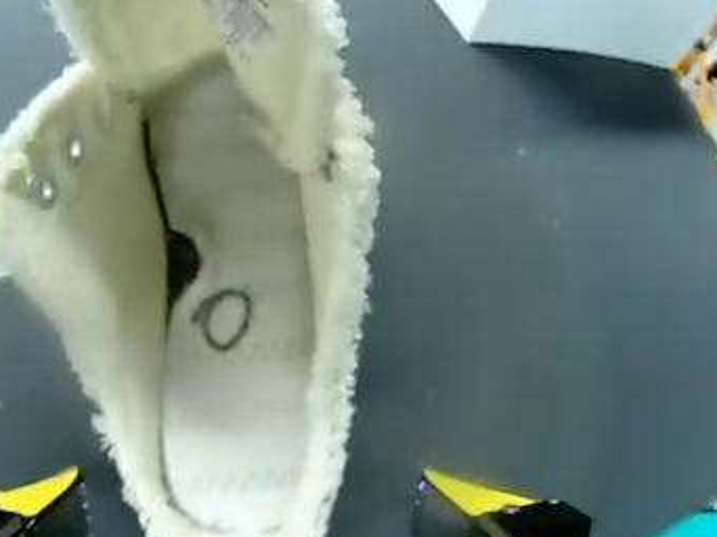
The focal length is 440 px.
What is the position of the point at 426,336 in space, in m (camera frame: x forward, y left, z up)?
(0.193, -0.030, -0.029)

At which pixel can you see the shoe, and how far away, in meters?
(214, 248), 0.177 meters

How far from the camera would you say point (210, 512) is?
13.5 cm

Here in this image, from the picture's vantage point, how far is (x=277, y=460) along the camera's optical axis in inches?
5.83

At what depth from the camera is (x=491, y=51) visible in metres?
0.27

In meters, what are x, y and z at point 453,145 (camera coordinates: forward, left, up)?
(0.233, -0.054, 0.066)

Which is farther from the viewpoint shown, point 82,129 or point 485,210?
point 485,210

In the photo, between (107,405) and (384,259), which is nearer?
(107,405)

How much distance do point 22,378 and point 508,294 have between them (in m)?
0.23

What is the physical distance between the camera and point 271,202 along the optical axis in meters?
0.19

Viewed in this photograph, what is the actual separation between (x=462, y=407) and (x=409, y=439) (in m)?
0.03

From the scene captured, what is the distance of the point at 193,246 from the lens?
0.574 feet

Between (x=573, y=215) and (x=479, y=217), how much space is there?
0.07 metres

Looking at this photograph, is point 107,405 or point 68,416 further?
point 68,416

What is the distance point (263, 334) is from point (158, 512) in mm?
78

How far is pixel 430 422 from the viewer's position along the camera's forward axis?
0.18m

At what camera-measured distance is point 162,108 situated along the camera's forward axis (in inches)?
7.87

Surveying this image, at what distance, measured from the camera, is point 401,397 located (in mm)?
182
